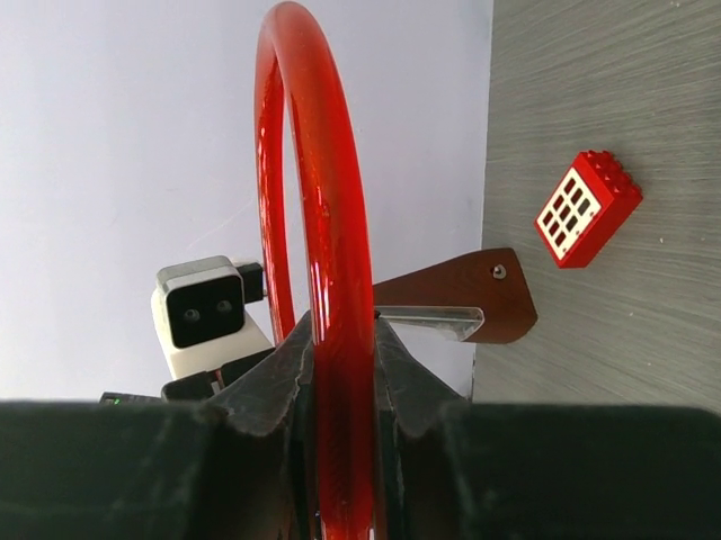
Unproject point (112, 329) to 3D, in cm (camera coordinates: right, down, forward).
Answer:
(-33.2, 7.9, 64.3)

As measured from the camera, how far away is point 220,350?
0.897 ft

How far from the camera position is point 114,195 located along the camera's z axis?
617 mm

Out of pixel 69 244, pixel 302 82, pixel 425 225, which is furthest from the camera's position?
pixel 425 225

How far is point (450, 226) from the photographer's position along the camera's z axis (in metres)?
0.754

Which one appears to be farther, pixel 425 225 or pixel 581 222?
pixel 425 225

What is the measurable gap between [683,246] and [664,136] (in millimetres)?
93

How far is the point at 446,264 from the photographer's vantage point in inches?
23.15

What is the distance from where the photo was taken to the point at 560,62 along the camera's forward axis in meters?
0.519

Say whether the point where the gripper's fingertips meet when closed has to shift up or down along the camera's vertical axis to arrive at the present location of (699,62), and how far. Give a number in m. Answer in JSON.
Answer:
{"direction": "up", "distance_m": 0.176}

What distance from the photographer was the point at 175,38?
1.990 feet

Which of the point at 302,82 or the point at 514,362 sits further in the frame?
the point at 514,362

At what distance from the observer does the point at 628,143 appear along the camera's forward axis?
437mm

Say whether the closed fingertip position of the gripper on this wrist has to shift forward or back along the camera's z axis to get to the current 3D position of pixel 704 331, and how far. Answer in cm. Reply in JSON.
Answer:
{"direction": "forward", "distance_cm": 22.4}

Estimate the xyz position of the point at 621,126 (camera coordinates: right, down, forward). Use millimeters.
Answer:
(237, -131, 443)

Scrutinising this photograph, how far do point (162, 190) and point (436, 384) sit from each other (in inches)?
24.33

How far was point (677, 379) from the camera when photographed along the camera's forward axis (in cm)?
39.7

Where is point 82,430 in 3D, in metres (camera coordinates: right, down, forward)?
(-0.019, 0.011, 0.033)

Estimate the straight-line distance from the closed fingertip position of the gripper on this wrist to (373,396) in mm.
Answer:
52

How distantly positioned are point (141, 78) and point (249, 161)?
164 mm

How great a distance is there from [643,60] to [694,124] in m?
0.082

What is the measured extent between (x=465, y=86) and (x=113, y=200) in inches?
20.42

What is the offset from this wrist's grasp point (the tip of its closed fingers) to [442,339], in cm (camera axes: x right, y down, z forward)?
(13.4, 9.4, 63.1)

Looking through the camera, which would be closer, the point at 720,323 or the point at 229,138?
the point at 720,323

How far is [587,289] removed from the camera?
0.492 meters

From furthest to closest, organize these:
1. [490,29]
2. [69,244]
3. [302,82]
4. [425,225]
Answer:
[425,225] > [490,29] > [69,244] > [302,82]

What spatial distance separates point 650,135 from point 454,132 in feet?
1.138
